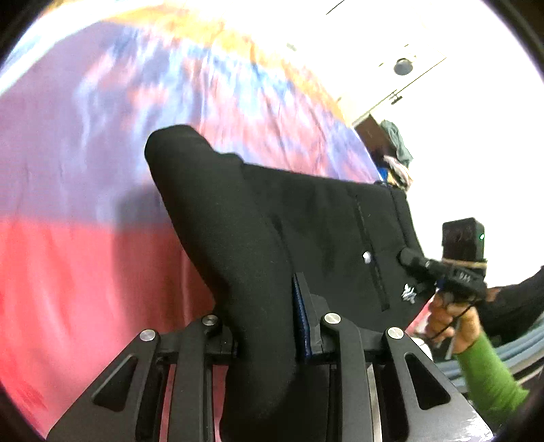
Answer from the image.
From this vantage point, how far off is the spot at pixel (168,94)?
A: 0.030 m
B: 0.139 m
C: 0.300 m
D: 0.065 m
C: 0.300 m
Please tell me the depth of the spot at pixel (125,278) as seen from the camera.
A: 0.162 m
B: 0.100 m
A: 0.162 m
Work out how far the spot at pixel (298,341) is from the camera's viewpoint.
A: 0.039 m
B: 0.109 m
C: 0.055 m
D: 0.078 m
D: 0.078 m
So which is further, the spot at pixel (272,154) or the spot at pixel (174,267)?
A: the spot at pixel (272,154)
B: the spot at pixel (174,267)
A: the spot at pixel (272,154)
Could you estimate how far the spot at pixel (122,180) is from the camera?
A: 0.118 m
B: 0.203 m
B: 0.203 m
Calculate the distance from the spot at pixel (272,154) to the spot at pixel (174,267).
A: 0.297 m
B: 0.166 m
A: 0.297 m
